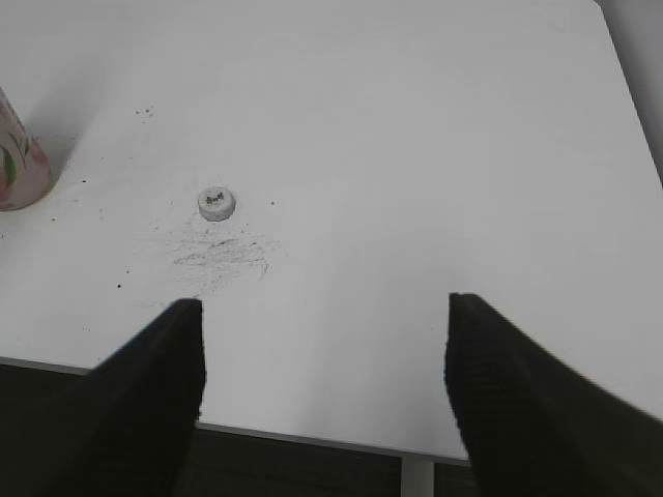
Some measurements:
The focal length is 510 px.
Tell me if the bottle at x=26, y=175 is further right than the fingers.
no
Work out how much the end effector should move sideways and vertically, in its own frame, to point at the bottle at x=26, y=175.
left 24.2 centimetres, down 6.0 centimetres
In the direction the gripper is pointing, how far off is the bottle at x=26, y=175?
30.7 centimetres
